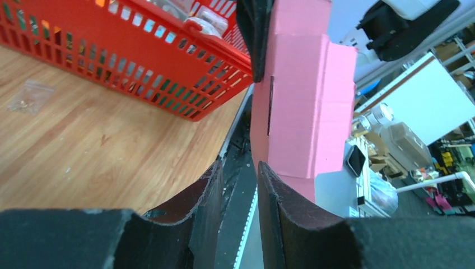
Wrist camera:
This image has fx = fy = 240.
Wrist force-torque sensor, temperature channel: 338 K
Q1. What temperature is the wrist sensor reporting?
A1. 338 K

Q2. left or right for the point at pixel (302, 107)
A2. right

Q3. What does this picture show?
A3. A robot gripper's black fingers reach over a wooden tabletop with a red slotted basket, beside a pink block-like object and a cluttered room.

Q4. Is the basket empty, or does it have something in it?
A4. It has something in it

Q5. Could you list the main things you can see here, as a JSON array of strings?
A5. ["red slotted plastic basket", "wooden tabletop", "small clear plastic packet", "pink block-like object", "black gripper fingers", "cluttered background"]

